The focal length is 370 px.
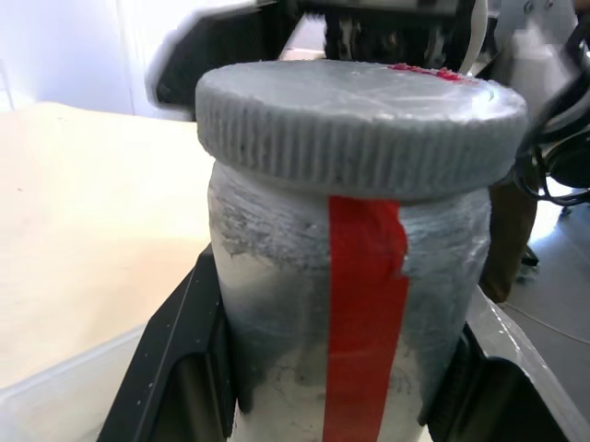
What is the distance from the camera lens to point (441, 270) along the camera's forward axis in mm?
56

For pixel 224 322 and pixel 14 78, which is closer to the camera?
pixel 224 322

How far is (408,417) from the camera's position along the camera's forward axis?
0.213ft

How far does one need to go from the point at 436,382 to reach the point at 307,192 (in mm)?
42

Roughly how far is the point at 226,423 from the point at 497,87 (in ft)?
0.264

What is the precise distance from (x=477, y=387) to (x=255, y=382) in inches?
1.49

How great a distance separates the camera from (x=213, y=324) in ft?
0.200

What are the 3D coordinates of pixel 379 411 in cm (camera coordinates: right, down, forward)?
(1.4, 3.3, 6.2)

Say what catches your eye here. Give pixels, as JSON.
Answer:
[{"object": "jar", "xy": [346, 305]}]

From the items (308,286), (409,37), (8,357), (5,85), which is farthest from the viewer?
(5,85)

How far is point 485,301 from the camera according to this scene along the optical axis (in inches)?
2.70

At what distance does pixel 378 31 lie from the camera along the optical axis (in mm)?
114

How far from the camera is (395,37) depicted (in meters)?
0.114

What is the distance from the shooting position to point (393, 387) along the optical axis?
0.060 m

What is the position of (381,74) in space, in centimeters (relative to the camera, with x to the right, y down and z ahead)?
(1.6, -2.9, 6.9)

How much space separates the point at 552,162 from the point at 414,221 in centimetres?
28.4

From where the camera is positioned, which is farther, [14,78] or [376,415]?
[14,78]

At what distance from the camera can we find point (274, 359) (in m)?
0.060
